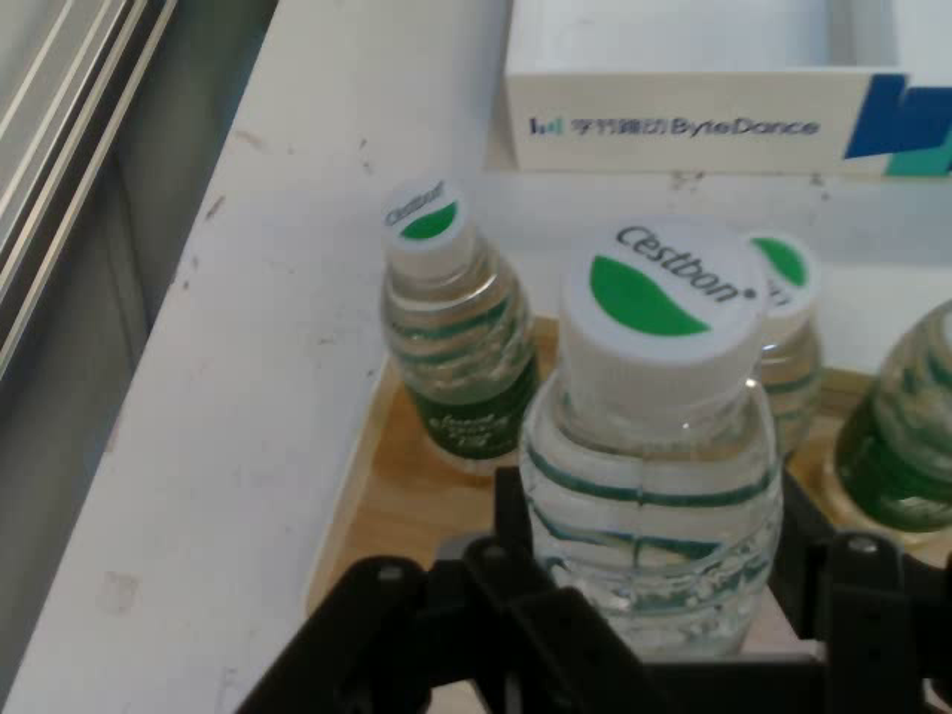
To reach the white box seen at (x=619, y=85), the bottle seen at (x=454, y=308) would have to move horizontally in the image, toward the right.
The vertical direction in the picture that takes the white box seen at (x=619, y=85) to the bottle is down.
